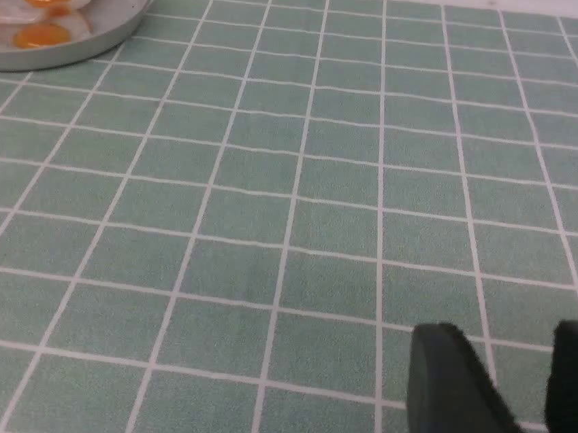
Estimate how far from the lens the spot at column 383, row 303 is. Report lengths in inches. Return JSON.
Answer: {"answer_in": 11.6}
How far are the spot at column 506, row 167 and the spot at column 221, row 375 from each other in inches? Return JSON.
Answer: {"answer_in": 8.8}
What distance separates the spot at column 221, row 375 from the camera in inches? Return JSON.
Answer: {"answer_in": 10.2}
